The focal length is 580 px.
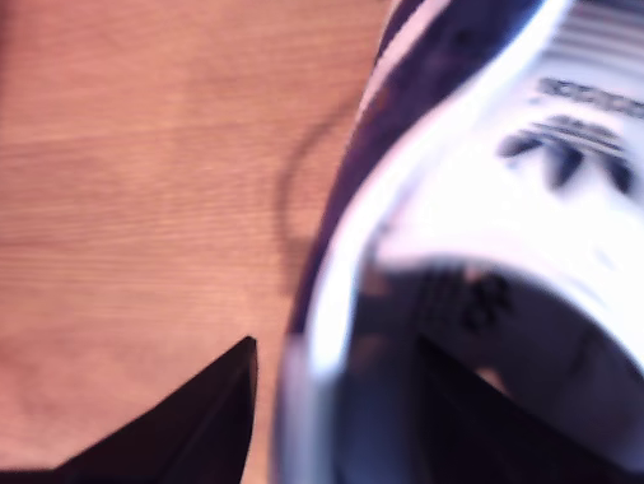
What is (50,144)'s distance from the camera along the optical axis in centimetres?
19.7

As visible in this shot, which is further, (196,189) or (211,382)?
(196,189)

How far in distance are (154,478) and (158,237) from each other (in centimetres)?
12.5

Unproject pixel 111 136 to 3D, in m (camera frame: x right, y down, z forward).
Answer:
(-0.070, -0.035, 0.192)

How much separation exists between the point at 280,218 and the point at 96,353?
80 millimetres

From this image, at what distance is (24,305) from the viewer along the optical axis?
8.03 inches

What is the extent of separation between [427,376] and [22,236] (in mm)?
154

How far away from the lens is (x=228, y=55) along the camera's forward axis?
183mm

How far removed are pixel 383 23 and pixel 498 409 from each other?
4.78 inches

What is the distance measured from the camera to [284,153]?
7.18 inches

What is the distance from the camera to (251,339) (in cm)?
13.0

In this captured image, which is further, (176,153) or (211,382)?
(176,153)

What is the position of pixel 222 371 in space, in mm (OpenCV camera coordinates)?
(-19, 25, 112)

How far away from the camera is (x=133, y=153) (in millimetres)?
191

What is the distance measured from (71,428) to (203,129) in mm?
114

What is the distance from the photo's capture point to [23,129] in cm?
19.8

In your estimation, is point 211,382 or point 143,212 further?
point 143,212

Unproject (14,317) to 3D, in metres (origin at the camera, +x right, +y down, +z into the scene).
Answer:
(-0.107, 0.027, 0.205)

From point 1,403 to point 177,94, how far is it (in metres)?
0.13

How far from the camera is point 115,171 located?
0.634ft

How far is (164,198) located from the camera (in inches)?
7.51
